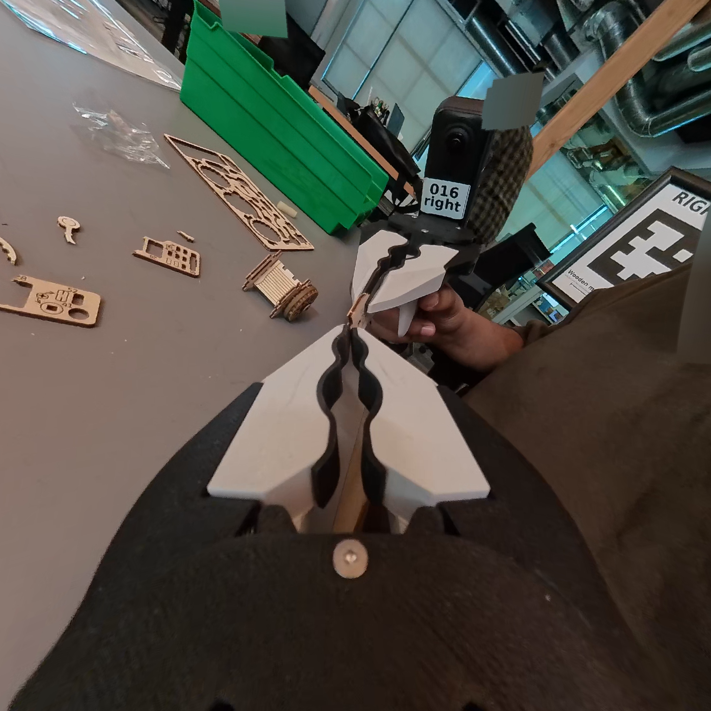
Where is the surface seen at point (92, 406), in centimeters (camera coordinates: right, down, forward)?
(-10.9, 2.1, 12.4)

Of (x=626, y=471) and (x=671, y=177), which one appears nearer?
(x=626, y=471)

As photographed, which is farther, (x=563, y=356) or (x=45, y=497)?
(x=563, y=356)

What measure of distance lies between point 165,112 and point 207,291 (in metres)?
0.301

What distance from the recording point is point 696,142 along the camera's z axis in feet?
9.249

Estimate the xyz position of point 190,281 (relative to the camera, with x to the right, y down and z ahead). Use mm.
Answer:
(-113, -51, 205)

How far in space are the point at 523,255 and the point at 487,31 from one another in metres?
4.811

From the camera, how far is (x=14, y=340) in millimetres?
121

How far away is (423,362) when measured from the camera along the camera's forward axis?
58.0 centimetres

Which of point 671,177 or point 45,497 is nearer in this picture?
point 45,497

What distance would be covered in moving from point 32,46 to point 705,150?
175.50 inches

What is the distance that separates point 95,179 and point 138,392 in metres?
0.175

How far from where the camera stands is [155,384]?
0.480ft

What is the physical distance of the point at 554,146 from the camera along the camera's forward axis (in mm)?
2176

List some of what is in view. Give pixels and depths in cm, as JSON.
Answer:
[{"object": "cut-out sheet", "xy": [239, 193], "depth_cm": 33.6}, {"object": "small wooden sub-assembly", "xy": [283, 293], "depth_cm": 23.8}, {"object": "grey table", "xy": [115, 384], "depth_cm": 13.5}, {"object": "green bin", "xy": [276, 127], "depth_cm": 39.2}, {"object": "plastic bag", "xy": [115, 135], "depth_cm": 24.6}]

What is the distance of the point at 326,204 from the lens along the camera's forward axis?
1.408 ft

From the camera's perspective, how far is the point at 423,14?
487.2 centimetres

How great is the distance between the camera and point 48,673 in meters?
0.041
